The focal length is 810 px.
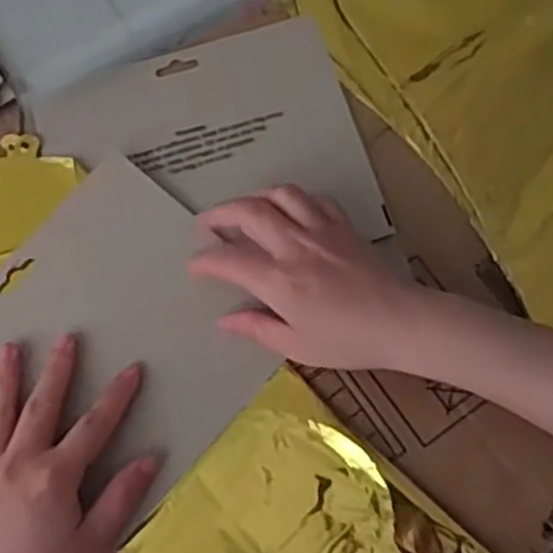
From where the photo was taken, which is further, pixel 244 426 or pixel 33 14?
pixel 33 14

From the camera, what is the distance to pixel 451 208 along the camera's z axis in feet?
1.609

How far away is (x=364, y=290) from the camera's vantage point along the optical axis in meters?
0.417

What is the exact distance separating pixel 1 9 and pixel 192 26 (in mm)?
130

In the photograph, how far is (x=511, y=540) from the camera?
0.444m

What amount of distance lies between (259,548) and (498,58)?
0.328m

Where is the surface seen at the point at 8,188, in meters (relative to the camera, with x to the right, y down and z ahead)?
(-0.166, -0.055, 0.501)

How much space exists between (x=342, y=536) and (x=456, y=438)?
0.083 metres

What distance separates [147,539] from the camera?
0.441 m

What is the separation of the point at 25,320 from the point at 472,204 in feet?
0.902

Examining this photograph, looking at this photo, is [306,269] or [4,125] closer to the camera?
[306,269]

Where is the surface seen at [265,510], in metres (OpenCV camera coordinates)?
(-0.006, 0.125, 0.439)

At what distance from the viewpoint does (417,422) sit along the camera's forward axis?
0.457 meters

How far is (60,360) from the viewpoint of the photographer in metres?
0.455

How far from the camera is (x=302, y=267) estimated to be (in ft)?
1.381

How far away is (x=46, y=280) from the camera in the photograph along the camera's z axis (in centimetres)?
48.4

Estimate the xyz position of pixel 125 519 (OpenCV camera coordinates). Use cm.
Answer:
(-8.0, 12.8, 43.2)

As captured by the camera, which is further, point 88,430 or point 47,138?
point 47,138

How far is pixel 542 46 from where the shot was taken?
510mm

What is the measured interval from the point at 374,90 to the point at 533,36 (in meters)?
0.107

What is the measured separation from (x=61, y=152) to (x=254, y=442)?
8.51 inches
